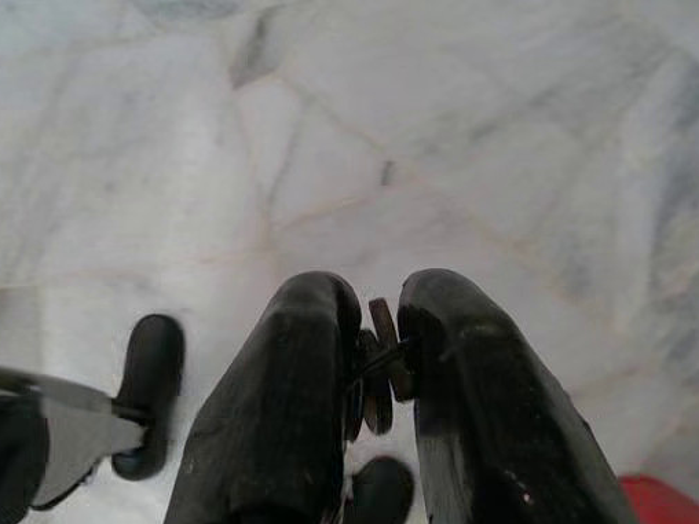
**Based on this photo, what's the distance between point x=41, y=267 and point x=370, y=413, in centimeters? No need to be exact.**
Looks like 74 cm.

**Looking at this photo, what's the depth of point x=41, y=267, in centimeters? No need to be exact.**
70 cm, roughly.

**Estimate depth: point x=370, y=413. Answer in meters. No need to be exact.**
The depth is 0.09 m.

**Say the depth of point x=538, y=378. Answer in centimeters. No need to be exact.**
Roughly 7 cm.

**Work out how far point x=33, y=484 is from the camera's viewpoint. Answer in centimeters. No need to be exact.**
That's 35 cm.

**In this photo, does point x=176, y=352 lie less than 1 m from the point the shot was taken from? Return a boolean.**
True

